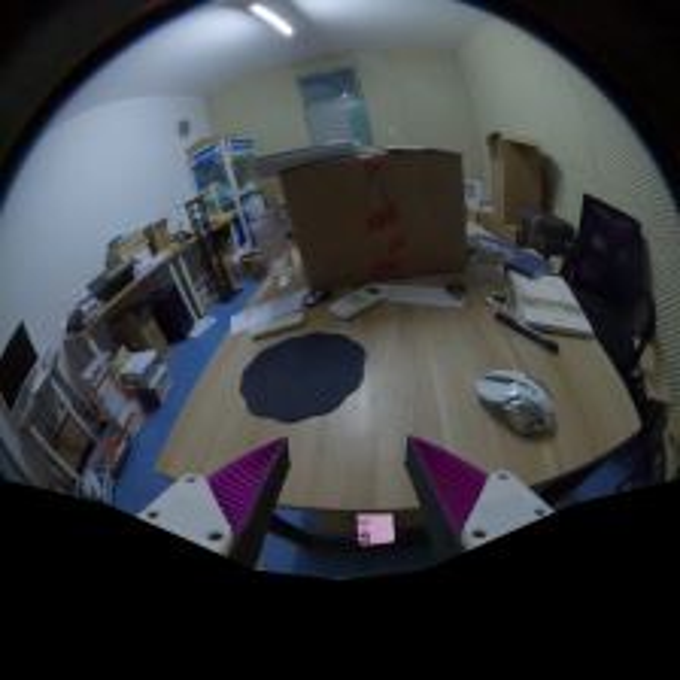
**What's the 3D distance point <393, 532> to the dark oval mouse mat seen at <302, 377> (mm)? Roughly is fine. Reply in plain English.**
I get 363 mm.

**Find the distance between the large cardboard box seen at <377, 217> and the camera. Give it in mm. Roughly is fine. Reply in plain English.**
Roughly 540 mm.

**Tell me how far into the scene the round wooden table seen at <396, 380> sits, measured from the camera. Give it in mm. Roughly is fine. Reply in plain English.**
Its depth is about 385 mm.

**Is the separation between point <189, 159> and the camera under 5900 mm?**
yes

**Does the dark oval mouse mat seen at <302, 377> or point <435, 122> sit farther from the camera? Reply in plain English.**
Point <435, 122> is the more distant one.

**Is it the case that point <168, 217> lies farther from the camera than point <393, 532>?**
yes

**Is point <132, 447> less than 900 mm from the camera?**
no

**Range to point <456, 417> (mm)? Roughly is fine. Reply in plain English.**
311 mm.

